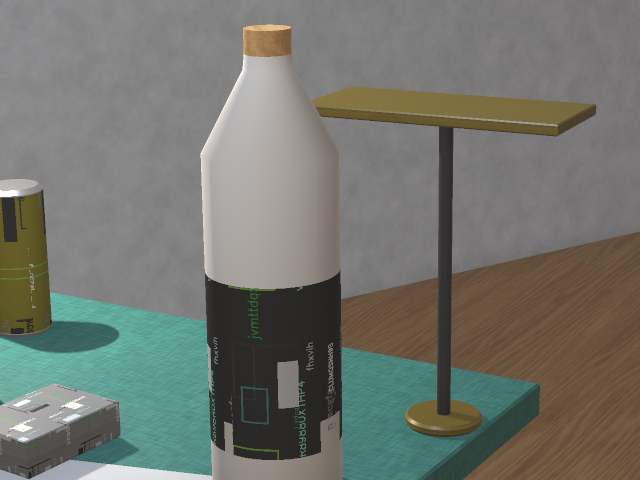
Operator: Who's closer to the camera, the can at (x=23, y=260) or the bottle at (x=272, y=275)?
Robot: bottle
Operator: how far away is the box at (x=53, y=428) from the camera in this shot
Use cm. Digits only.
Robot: 103.2
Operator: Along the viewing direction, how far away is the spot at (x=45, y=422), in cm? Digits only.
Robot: 104.3
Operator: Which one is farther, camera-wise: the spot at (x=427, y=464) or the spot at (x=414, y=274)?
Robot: spot at (x=414, y=274)
